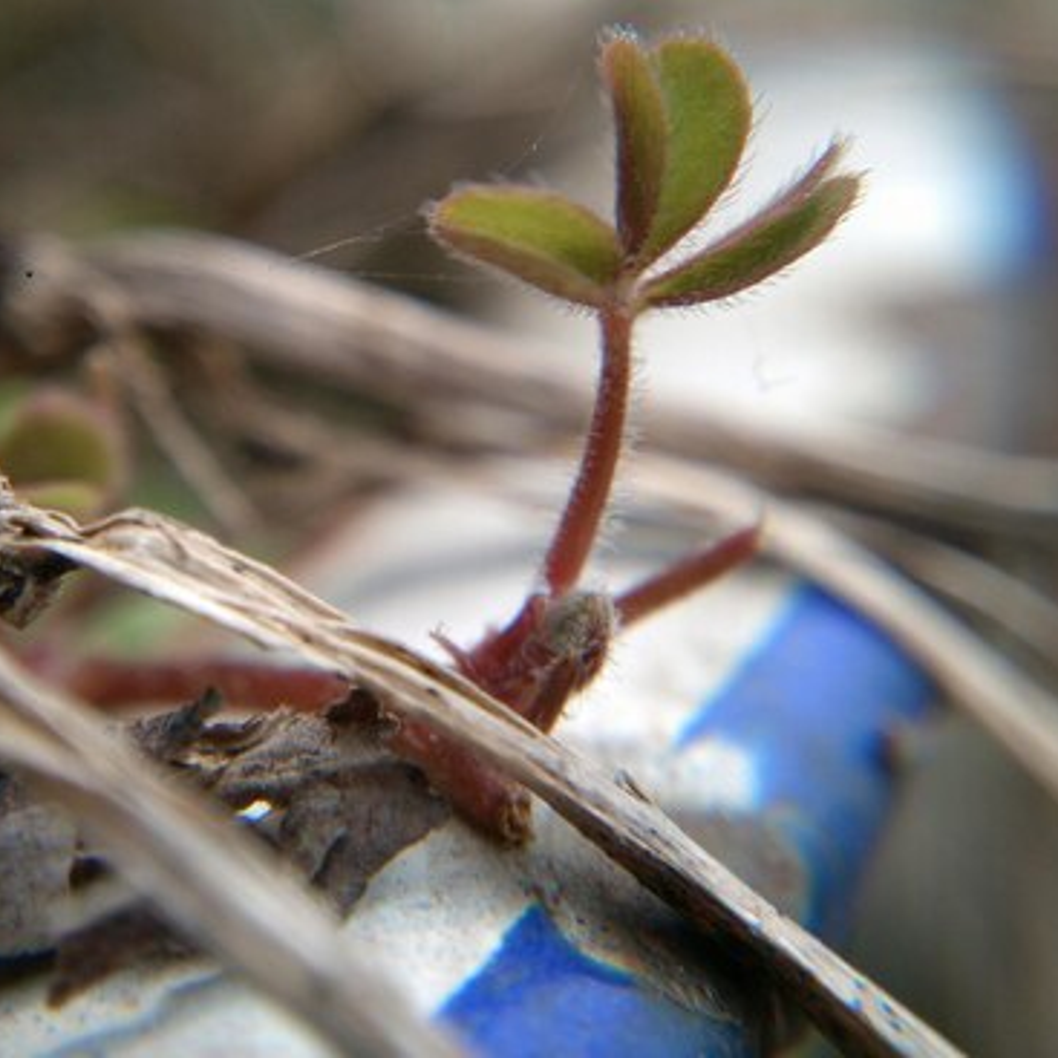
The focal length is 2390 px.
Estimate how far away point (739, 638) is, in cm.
9.2
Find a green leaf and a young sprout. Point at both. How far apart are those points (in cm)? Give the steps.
Green leaf: at (762, 240), depth ≈ 7.3 cm
Young sprout: at (618, 292), depth ≈ 7.4 cm
Offset across the image ≈ 0.5 cm
Depth offset = 7.4 - 7.3 = 0.1 cm
Total distance = √(offset across the image² + depth offset²) = √(0.5² + 0.1²) = 0.5 cm
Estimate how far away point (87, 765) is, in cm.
6.2
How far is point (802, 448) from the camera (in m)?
0.107
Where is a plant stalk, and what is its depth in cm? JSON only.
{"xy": [595, 459], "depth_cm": 7.4}
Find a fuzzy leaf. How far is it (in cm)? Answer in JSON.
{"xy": [696, 136], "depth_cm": 7.3}
